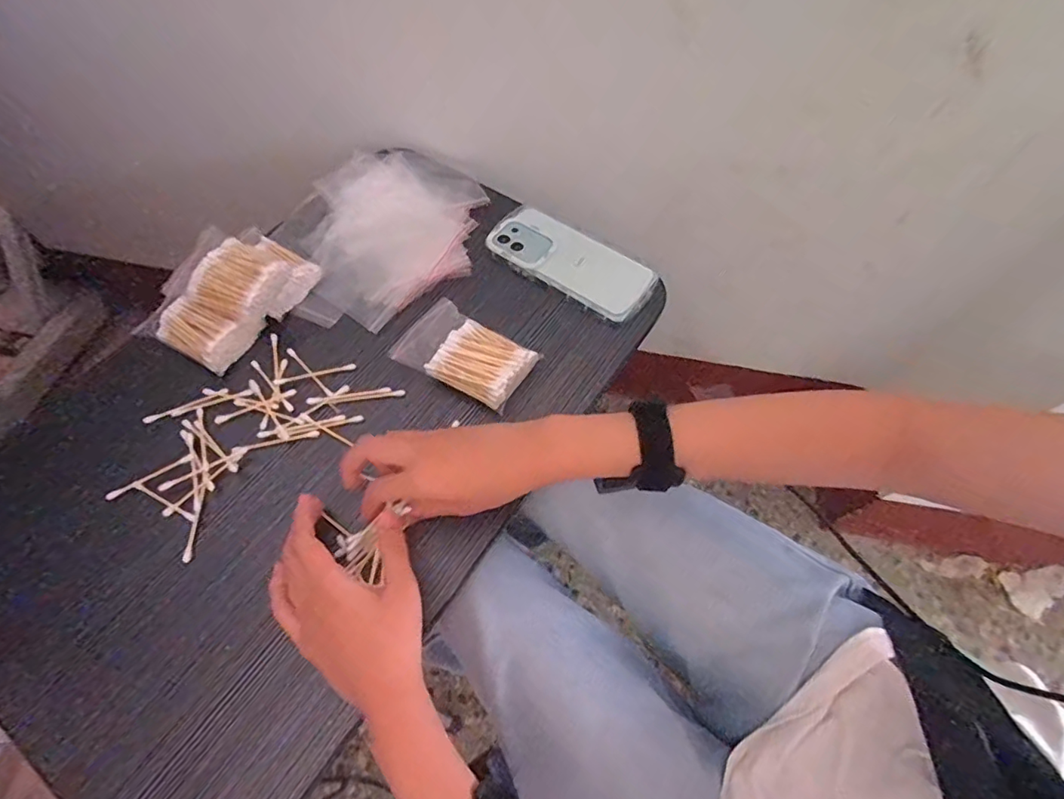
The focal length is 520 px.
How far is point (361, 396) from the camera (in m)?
0.451
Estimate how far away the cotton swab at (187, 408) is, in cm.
45.0
